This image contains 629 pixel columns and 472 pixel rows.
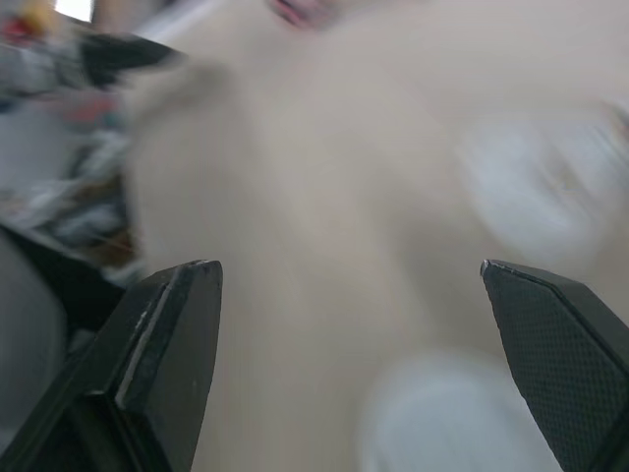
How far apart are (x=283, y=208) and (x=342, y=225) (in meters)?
0.05

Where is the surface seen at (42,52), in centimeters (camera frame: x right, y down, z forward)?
(-28.3, -19.1, 39.7)

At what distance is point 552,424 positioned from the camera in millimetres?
71

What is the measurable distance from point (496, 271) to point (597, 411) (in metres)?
0.04

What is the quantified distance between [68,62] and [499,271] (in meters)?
0.47

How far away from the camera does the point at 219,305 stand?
96mm

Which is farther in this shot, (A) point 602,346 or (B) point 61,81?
(B) point 61,81

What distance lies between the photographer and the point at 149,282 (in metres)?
0.07

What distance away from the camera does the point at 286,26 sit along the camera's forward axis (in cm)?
41.5

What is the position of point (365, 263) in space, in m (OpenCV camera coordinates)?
(0.024, 0.013, 0.189)

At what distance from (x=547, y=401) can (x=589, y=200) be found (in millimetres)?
122

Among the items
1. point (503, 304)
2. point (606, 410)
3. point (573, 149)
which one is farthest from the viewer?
point (573, 149)

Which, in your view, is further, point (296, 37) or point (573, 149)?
point (296, 37)

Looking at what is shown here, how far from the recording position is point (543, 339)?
0.244 ft

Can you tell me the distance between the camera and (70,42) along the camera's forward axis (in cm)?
39.9

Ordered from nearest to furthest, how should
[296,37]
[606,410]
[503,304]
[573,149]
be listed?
1. [606,410]
2. [503,304]
3. [573,149]
4. [296,37]

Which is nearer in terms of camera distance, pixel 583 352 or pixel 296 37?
pixel 583 352

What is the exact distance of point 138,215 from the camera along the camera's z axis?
1.021 ft

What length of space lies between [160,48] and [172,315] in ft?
1.41

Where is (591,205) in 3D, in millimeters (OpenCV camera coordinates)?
(115, -13, 159)

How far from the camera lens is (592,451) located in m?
0.06

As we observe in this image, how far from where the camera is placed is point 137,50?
0.40 metres
